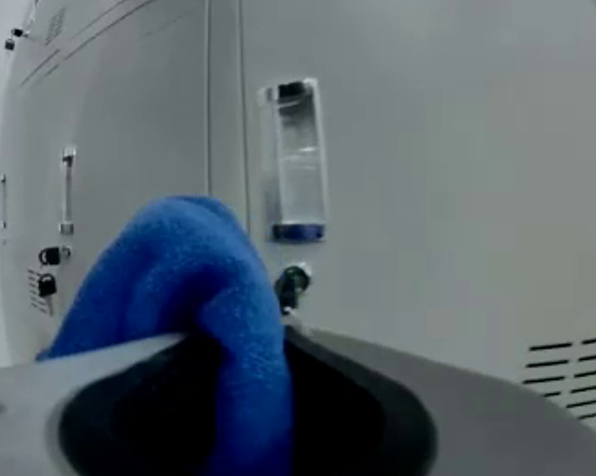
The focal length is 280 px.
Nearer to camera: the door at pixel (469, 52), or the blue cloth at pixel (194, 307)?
Pretty sure it's the blue cloth.

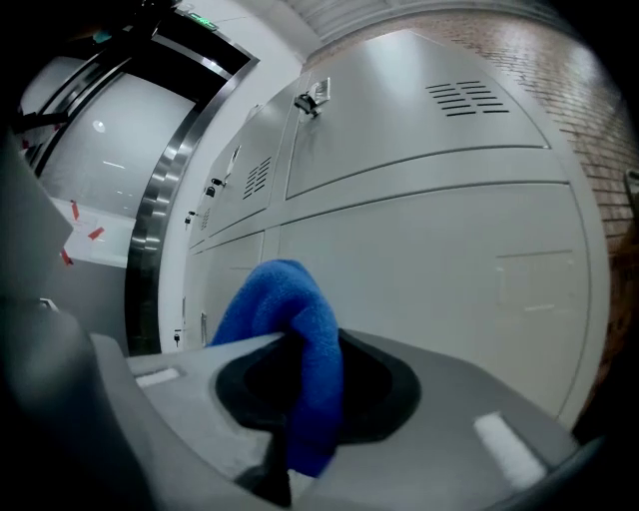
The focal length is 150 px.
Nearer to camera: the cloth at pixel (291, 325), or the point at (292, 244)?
Pretty sure it's the cloth at pixel (291, 325).

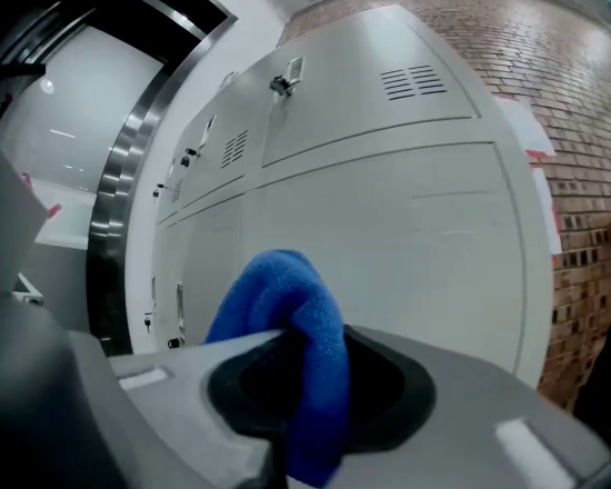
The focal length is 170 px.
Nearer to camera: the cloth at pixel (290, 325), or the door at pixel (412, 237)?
Pretty sure it's the cloth.

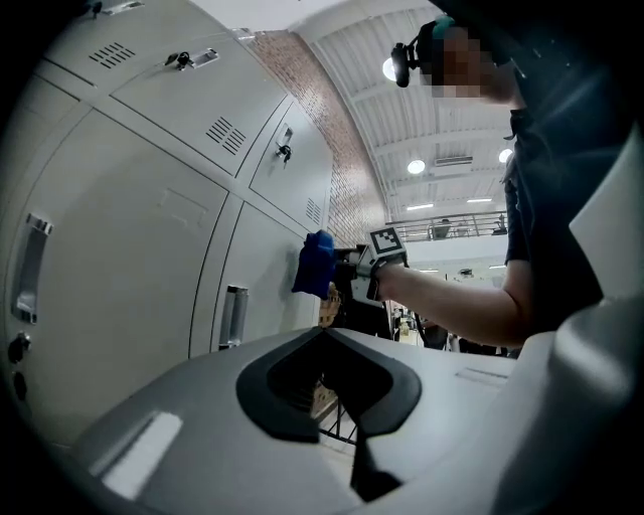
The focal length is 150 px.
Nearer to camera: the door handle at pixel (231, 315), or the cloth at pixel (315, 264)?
Pretty sure it's the door handle.

